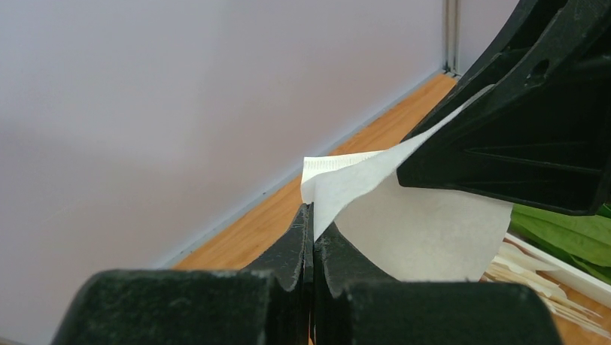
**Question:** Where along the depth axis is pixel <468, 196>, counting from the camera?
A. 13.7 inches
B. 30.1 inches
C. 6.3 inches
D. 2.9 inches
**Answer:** C.

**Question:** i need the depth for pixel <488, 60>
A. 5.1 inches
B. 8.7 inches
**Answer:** A.

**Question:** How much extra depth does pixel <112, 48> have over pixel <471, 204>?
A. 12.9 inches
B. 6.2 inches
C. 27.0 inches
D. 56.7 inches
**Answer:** A.

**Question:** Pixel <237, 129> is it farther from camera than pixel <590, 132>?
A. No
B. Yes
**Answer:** B.

